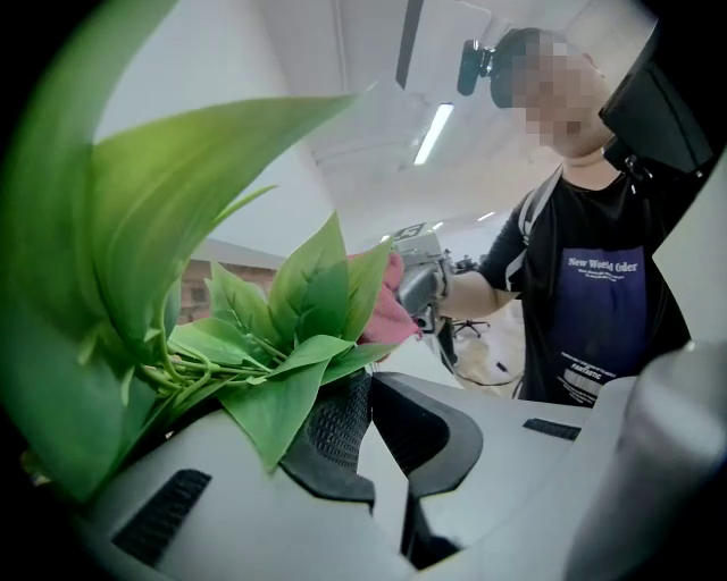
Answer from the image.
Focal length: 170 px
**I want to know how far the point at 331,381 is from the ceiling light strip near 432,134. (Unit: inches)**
about 108.6 inches

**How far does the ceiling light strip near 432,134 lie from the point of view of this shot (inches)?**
about 67.3 inches

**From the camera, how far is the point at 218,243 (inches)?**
about 8.5 inches

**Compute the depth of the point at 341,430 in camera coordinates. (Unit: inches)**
about 2.9 inches

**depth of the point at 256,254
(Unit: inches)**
about 13.6 inches

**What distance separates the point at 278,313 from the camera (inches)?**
about 4.1 inches

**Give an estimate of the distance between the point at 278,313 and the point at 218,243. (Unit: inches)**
about 9.0 inches

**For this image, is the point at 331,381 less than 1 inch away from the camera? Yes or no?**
no

